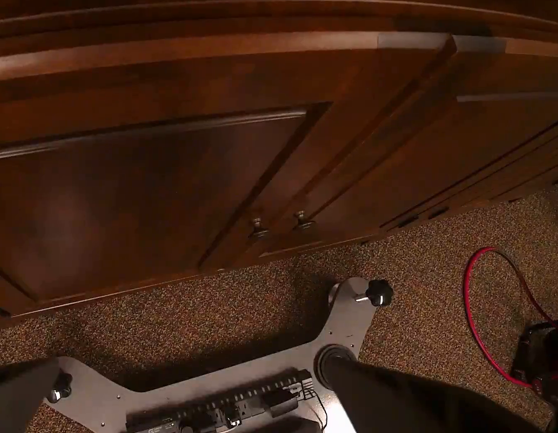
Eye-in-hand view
(1) How far from the camera would you say the point at x=273, y=354 is?
Solution: Around 32.7in.
(2) Compare the point at x=324, y=299 with the point at x=40, y=64: which one is closer to the camera?
Solution: The point at x=40, y=64.
(3) What's farther from the viewpoint: the point at x=208, y=49 or the point at x=439, y=304?
Solution: The point at x=439, y=304.
